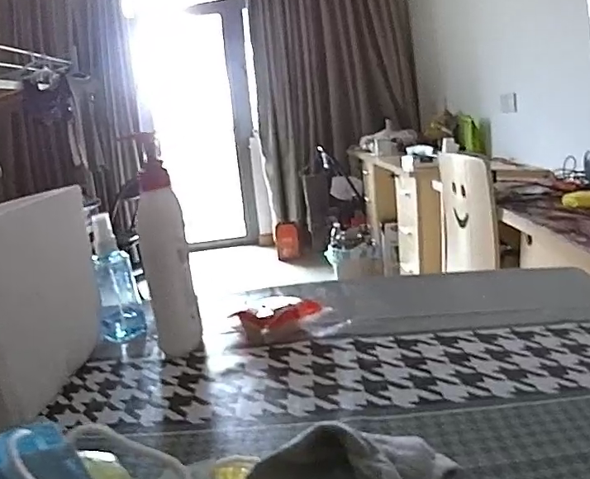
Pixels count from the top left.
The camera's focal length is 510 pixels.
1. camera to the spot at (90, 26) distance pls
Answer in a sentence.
Seen from the camera, the spot at (90, 26) lies at a depth of 3.57 metres.
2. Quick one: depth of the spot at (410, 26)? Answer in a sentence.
The depth of the spot at (410, 26) is 3.64 metres.
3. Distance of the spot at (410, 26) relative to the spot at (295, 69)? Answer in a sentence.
The spot at (295, 69) and the spot at (410, 26) are 0.95 metres apart.
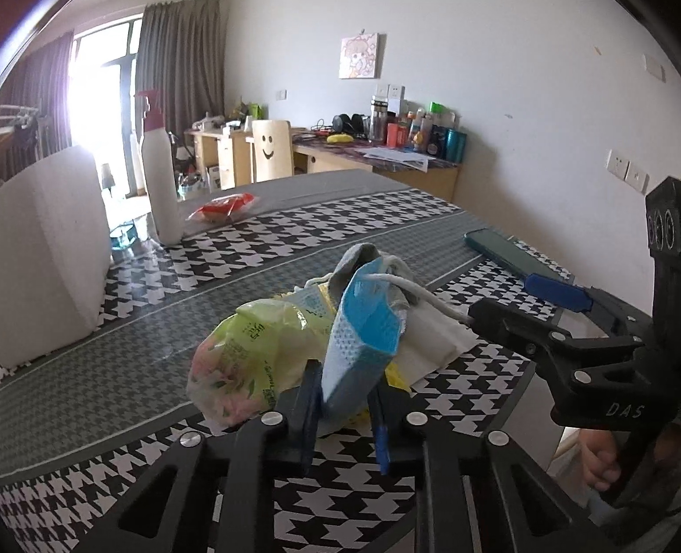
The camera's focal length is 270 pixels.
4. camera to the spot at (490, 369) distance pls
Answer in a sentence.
Seen from the camera, the spot at (490, 369) lies at a depth of 0.18 metres.
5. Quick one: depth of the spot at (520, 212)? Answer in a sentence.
The depth of the spot at (520, 212) is 0.91 metres.
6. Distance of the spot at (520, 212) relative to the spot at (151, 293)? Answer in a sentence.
The spot at (151, 293) and the spot at (520, 212) are 1.18 metres apart.
